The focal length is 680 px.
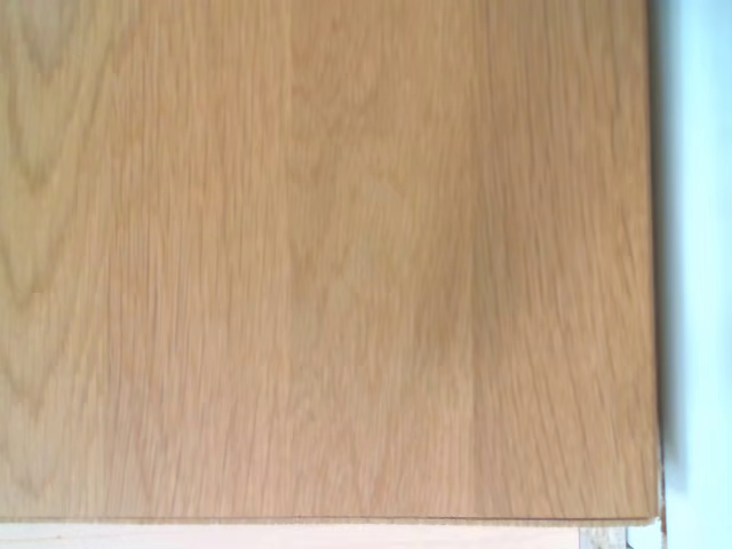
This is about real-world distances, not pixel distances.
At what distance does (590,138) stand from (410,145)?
2.20 inches

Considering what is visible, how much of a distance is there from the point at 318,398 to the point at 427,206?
6.8 centimetres

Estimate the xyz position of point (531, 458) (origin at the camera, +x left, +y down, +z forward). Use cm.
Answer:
(-4.7, 5.5, 21.0)

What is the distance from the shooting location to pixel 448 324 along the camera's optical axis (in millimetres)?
212

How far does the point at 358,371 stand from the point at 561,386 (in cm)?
6.2

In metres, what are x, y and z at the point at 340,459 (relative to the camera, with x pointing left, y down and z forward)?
(0.011, 0.056, 0.211)

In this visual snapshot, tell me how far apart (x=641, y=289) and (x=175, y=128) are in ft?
0.50

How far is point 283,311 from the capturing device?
21.3cm

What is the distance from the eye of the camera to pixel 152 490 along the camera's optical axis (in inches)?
8.38

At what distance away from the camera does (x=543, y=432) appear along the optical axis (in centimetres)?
21.0

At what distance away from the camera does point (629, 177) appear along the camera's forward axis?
213 millimetres

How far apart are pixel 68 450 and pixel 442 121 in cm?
15.5

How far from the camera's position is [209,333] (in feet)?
0.70

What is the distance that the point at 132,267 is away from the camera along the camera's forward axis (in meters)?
0.22

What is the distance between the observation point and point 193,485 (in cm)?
21.2

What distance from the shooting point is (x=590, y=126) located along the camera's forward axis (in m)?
0.21

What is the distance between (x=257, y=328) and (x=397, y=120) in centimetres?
7.8

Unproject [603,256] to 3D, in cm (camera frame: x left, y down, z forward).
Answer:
(-7.0, -0.7, 21.2)
